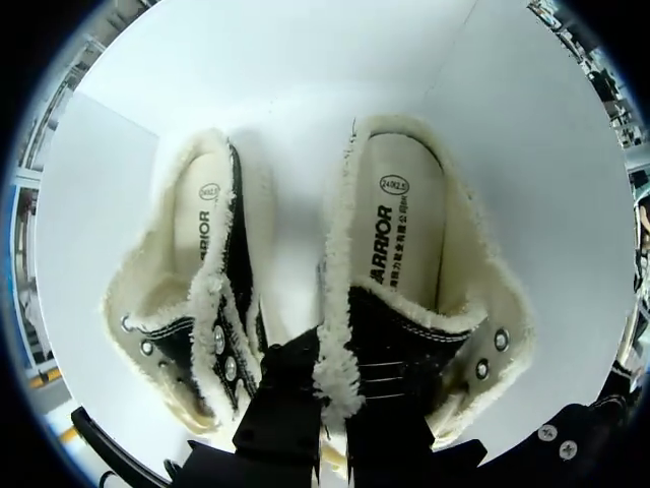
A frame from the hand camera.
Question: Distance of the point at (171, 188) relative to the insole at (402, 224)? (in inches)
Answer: 6.4 inches.

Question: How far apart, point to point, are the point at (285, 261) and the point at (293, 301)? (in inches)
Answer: 1.2 inches.

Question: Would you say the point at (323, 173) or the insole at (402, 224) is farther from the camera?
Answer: The point at (323, 173).

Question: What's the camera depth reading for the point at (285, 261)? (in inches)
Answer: 6.0 inches.

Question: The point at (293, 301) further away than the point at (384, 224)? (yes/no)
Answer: Yes.

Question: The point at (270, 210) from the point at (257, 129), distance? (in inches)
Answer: 2.9 inches.

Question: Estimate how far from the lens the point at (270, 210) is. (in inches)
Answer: 6.0 inches.

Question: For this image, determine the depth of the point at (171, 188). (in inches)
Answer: 4.6 inches.

